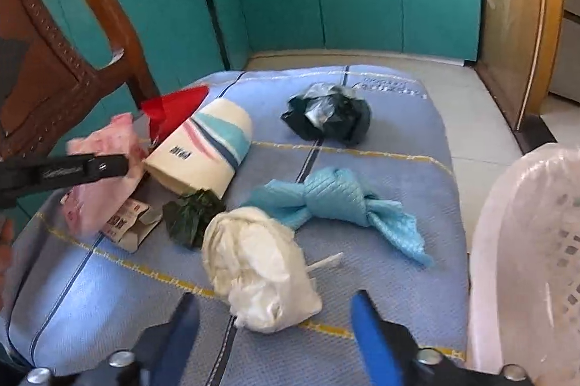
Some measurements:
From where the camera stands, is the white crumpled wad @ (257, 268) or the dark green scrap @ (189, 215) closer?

The white crumpled wad

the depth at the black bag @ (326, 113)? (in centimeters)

Approximately 24.7cm

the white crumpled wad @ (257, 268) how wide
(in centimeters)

Approximately 5.1cm

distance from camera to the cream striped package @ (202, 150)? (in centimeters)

Approximately 23.9cm

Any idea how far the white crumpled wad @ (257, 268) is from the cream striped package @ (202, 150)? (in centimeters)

Approximately 13.0cm

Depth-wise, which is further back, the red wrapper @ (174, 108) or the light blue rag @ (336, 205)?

The red wrapper

